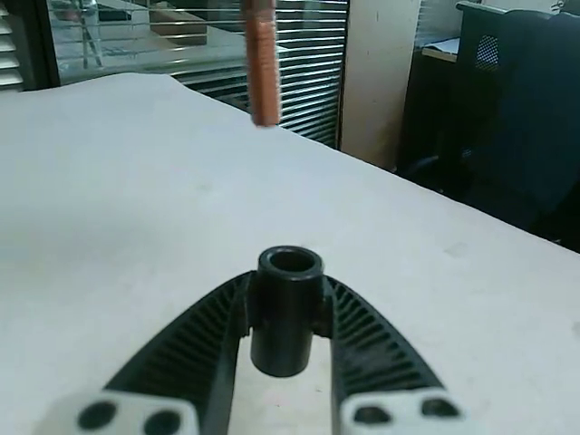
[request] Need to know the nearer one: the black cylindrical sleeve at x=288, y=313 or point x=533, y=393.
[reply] The black cylindrical sleeve at x=288, y=313 is nearer the lens.
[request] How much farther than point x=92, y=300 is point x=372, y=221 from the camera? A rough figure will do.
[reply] About 14 centimetres.
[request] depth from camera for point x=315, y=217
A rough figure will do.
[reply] Looks like 39 centimetres.
